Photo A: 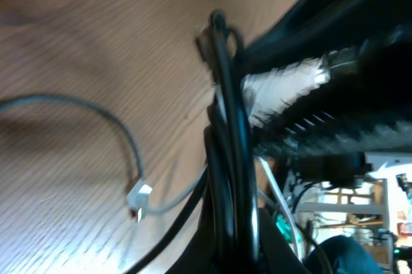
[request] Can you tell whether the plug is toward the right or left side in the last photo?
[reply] left
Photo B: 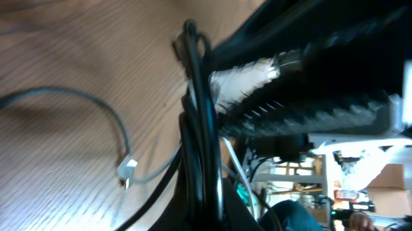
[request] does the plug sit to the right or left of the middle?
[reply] left
